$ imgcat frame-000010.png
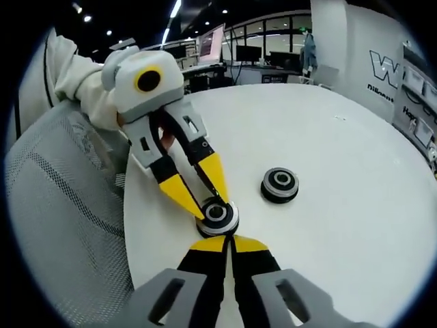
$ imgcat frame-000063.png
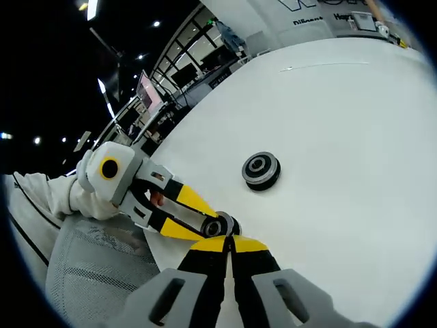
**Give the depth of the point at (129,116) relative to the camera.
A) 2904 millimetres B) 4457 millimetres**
A

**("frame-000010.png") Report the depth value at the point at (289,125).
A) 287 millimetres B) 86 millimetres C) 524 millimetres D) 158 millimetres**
A

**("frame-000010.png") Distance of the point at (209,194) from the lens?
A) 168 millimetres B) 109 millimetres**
A

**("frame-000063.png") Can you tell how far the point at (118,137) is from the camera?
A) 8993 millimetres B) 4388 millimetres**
B

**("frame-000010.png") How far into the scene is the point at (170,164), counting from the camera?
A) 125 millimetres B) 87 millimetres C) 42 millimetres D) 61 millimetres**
A

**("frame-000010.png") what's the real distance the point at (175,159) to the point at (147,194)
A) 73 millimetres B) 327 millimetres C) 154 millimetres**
A

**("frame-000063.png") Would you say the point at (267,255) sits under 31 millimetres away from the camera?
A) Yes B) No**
B

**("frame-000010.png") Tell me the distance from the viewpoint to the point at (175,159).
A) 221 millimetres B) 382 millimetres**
A

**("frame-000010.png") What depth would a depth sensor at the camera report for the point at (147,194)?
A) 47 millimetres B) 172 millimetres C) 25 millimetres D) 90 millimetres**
B

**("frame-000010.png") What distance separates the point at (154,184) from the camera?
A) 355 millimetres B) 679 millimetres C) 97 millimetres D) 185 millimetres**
D

